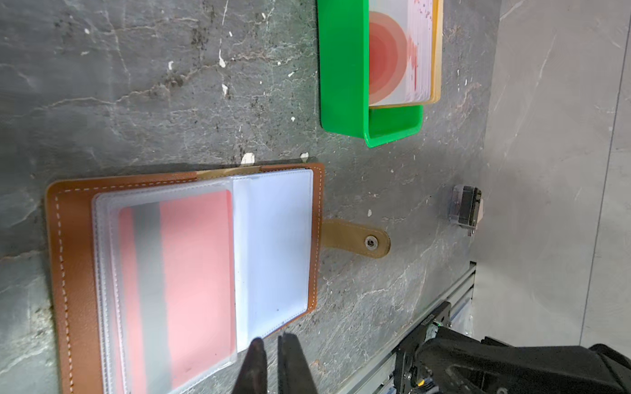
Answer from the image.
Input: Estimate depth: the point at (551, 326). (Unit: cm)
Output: 66.8 centimeters
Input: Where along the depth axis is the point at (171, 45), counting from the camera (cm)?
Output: 12.6 centimeters
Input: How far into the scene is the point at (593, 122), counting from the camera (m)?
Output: 0.612 meters
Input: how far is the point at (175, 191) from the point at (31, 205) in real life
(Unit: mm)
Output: 51 millimeters
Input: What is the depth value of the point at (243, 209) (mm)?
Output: 163 millimeters
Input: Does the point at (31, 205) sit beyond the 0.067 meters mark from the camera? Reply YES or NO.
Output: YES
